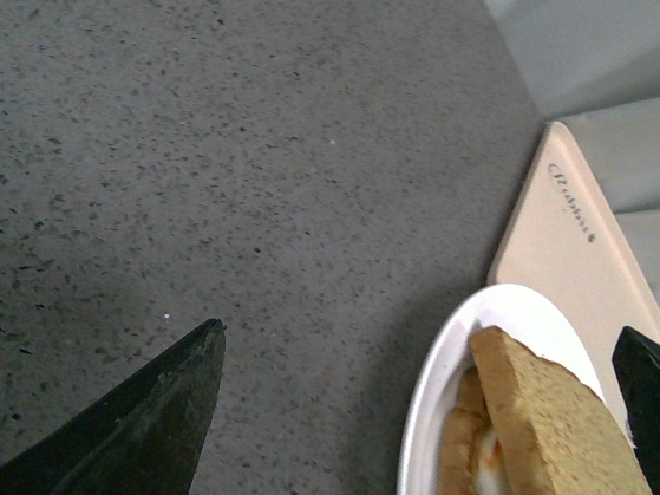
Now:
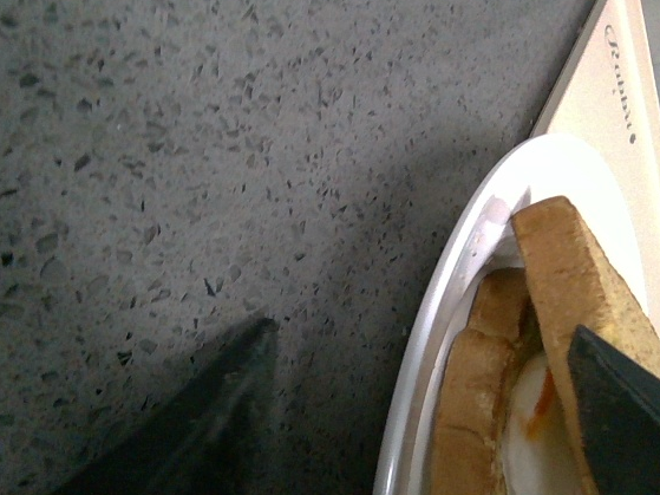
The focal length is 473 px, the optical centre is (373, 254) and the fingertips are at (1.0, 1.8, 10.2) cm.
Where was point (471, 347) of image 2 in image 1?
[455, 419]
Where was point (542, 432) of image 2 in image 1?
[497, 465]
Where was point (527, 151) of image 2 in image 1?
[476, 298]
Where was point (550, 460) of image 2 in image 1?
[503, 482]
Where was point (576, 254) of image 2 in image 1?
[501, 360]
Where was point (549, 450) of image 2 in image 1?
[502, 476]
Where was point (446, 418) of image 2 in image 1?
[444, 463]
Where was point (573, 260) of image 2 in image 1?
[499, 363]
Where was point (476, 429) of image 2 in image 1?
[460, 466]
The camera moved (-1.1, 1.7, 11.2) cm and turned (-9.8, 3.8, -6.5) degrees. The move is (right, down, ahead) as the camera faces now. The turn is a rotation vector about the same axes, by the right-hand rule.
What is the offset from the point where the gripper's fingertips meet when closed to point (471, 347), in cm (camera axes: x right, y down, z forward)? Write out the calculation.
Same point in image 1: (455, 419)
Lens distortion: small
Without the rotation = (455, 419) rotated by (9.8, -3.8, 6.5) degrees = (406, 338)
Disparity in x = 406 - 471 = -65 px
Pixels from centre = 406 - 373 = 33 px
Depth = (focal length * move right - pixels from centre * move ahead) / disparity = (473 * (-1.1) - 33 * 11.2) / (-65) = (-520.3 - 369.6) / (-65) = -889.9 / (-65) = 13.7 cm
Right of the camera = (x - centre x) * depth / focal length = (471 - 373) * 13.7 / 473 = 2.8 cm
Down from the camera = (y - centre y) * depth / focal length = (347 - 254) * 13.7 / 473 = 2.7 cm
From the fingertips = (right, down, depth) - fingertips = (2.8, 2.7, 13.7) - (1.0, 1.8, 10.2) = (1.8, 0.9, 3.5) cm
Would closing now pinch that exact spot? no
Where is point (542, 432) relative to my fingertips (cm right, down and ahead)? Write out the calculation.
Same point in image 1: (497, 465)
Lens distortion: small
Without the rotation = (497, 465) rotated by (9.8, -3.8, 6.5) degrees = (439, 382)
Disparity in x = 439 - 542 = -103 px
Pixels from centre = 439 - 373 = 66 px
Depth = (focal length * move right - pixels from centre * move ahead) / disparity = (473 * (-1.1) - 66 * 11.2) / (-103) = (-520.3 - 739.2) / (-103) = -1259.5 / (-103) = 12.2 cm
Right of the camera = (x - centre x) * depth / focal length = (542 - 373) * 12.2 / 473 = 4.4 cm
Down from the camera = (y - centre y) * depth / focal length = (432 - 254) * 12.2 / 473 = 4.6 cm
From the fingertips = (right, down, depth) - fingertips = (4.4, 4.6, 12.2) - (1.0, 1.8, 10.2) = (3.4, 2.8, 2.0) cm
Would closing now pinch that exact spot? no
